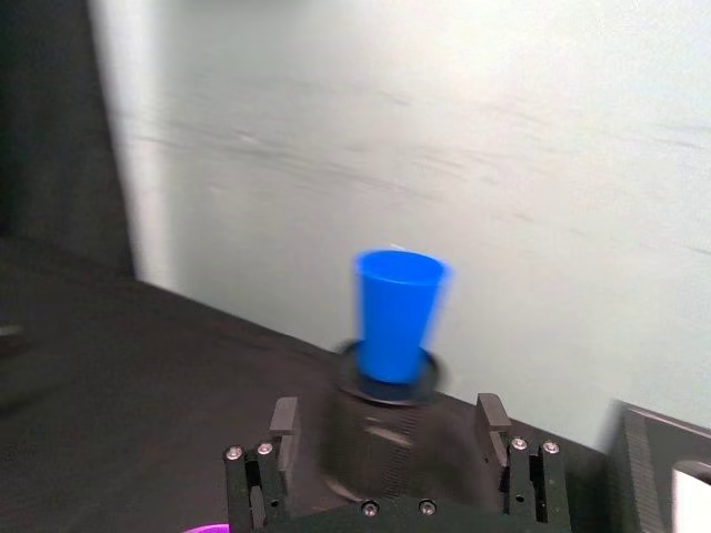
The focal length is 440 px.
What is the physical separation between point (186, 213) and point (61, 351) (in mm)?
557

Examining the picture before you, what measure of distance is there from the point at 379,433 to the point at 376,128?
0.543 meters

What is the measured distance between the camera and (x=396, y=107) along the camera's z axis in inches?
27.29

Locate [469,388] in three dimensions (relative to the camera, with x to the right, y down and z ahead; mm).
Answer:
(206, 218, 786)

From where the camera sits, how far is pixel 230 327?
1.777 feet

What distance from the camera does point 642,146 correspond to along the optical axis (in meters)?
0.566

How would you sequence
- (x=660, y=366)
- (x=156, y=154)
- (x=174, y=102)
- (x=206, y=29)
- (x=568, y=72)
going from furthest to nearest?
(x=156, y=154) > (x=174, y=102) > (x=206, y=29) > (x=660, y=366) > (x=568, y=72)

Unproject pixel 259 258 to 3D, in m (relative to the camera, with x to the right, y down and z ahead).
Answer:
(-0.199, -0.019, 0.915)

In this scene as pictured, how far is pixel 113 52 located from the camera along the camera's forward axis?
0.917 metres

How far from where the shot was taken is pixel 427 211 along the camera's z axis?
0.721 m

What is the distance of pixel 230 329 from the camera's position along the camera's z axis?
21.10 inches

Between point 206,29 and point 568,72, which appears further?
point 206,29

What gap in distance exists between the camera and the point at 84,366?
44.2cm

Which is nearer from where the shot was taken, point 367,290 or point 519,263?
point 367,290

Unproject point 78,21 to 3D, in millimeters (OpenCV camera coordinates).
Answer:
(-488, -434, 765)

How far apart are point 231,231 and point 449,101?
517mm

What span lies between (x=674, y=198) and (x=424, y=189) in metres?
0.340

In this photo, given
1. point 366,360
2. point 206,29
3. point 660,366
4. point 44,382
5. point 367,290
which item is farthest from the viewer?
point 206,29

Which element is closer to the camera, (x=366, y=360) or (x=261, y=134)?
(x=366, y=360)

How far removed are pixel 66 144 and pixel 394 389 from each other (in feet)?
2.725

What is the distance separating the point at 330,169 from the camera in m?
0.778

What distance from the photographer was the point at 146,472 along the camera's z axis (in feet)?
1.087

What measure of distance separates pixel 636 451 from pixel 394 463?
15.4 cm
